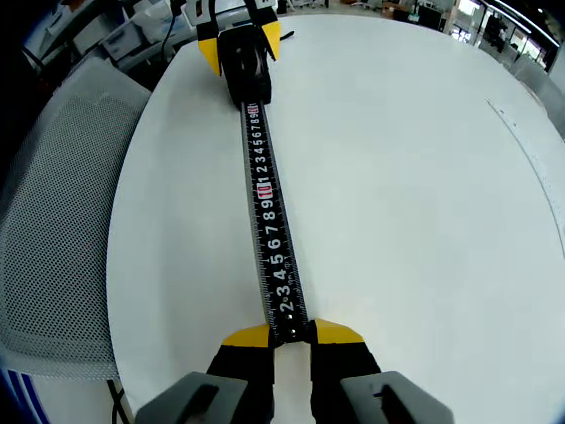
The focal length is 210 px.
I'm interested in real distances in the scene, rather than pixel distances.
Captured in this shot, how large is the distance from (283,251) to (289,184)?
59 millimetres

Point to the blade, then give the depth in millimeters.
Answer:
[267,217], 141 millimeters

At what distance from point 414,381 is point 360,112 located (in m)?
0.246

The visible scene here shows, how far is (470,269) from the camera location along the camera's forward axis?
116 millimetres

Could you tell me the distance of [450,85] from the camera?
0.213 metres

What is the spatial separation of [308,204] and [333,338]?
9.8 cm

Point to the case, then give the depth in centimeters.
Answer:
(242, 62), 16.3 centimeters

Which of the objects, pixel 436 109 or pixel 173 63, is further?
pixel 173 63

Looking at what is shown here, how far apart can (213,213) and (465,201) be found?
0.730ft

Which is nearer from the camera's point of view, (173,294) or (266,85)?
(173,294)

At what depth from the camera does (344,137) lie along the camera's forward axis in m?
0.179

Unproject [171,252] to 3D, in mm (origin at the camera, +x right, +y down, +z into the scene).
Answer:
(-92, 32, 155)

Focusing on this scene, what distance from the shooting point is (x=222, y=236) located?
15.5 centimetres

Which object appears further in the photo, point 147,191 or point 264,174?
point 147,191

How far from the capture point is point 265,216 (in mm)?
141

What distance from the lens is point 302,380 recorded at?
0.347 ft

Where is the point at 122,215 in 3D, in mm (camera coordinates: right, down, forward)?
(-173, 1, 180)

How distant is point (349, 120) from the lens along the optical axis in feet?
0.615

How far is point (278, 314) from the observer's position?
110 mm
